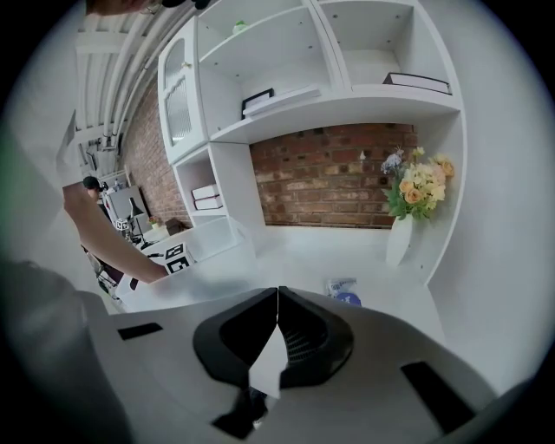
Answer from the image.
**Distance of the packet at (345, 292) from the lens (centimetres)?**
About 32cm.

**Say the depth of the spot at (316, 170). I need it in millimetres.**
About 561mm.

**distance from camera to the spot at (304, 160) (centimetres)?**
About 56cm.

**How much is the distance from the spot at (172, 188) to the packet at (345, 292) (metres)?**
About 1.60m.

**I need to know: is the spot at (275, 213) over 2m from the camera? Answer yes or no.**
No.

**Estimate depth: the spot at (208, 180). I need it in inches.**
About 26in.

